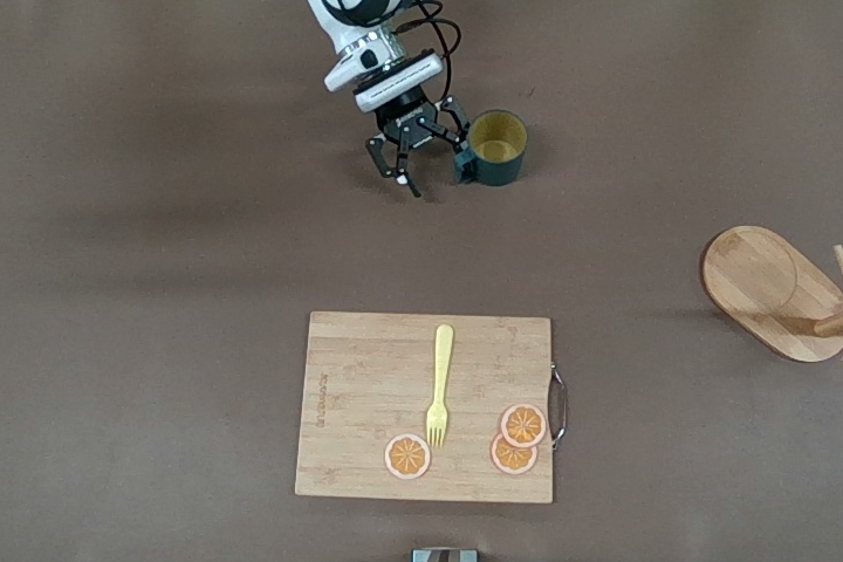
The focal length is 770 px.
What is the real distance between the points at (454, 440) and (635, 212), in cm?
41.2
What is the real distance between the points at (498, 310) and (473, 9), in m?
0.488
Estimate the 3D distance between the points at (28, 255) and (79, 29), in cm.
37.7
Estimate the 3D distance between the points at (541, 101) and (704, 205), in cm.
28.6
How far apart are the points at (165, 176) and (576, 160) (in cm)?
61.8
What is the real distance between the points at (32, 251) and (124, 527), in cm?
41.4
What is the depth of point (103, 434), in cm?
102.5
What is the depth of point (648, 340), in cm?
106.0
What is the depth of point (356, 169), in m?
1.155
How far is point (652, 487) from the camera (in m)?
0.992
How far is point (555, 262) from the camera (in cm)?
110.0
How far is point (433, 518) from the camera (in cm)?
98.0
